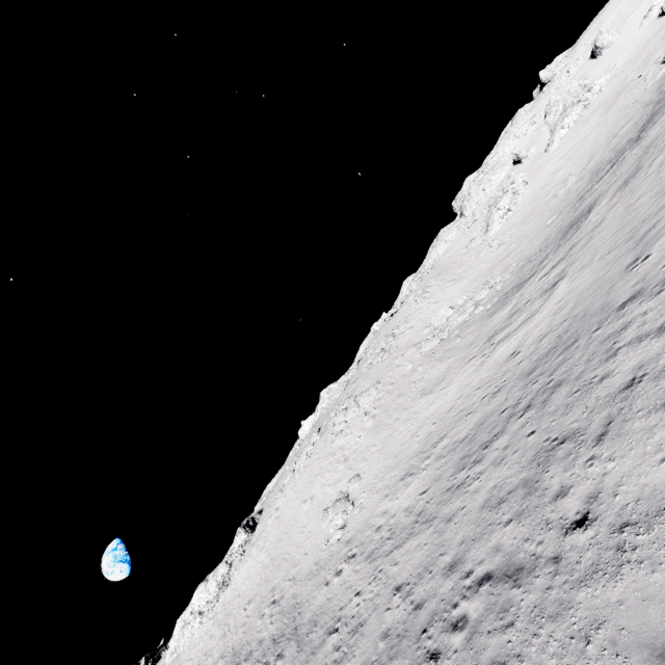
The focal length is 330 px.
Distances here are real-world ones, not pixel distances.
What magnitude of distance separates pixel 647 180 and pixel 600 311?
11.4 metres

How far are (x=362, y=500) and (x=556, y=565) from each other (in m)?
16.3

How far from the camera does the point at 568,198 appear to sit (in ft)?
108

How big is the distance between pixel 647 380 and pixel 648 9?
65868 millimetres

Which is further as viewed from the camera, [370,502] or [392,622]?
[370,502]

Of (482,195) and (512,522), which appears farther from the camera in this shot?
(482,195)

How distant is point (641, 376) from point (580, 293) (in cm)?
838

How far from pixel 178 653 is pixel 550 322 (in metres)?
46.1

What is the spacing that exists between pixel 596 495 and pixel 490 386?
415 inches

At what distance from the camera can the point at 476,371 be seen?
70.2 ft

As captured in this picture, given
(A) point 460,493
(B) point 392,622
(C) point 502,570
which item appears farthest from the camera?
(A) point 460,493

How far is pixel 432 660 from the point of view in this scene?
847cm

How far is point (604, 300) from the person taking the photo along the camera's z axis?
13.4m

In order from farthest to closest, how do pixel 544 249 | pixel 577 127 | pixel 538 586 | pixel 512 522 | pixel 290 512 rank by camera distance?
pixel 577 127
pixel 290 512
pixel 544 249
pixel 512 522
pixel 538 586

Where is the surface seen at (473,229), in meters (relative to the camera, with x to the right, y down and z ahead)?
(22.60, -16.60, 53.38)

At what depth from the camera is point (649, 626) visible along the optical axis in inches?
201

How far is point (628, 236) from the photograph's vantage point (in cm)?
1565

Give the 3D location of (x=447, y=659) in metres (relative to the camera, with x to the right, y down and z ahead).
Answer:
(2.79, 7.93, 8.07)

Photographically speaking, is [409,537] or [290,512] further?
[290,512]

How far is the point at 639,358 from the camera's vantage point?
9508 mm

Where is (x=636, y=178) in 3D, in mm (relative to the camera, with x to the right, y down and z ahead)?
(18481, -9383, 20219)

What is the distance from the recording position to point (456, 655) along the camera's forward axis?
7.91 meters

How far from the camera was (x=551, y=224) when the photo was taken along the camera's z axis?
3172 cm
